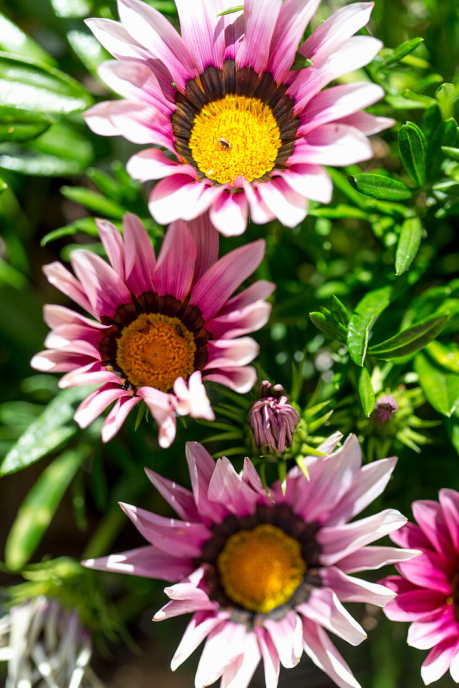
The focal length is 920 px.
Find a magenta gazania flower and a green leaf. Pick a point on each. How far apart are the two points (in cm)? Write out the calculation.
Magenta gazania flower: pixel (155, 323), depth ≈ 26.0 cm
Green leaf: pixel (41, 506), depth ≈ 31.3 cm
Difference across the image ≈ 7.4 cm
Depth difference = 31.3 - 26.0 = 5.3 cm
Straight-line distance = sqrt(difference across the image^2 + depth difference^2) = sqrt(7.4^2 + 5.3^2) = 9.1 cm
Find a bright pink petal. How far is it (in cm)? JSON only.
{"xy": [143, 563], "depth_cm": 26.5}
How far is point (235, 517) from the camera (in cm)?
27.8
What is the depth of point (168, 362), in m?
0.251
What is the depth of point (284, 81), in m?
0.253
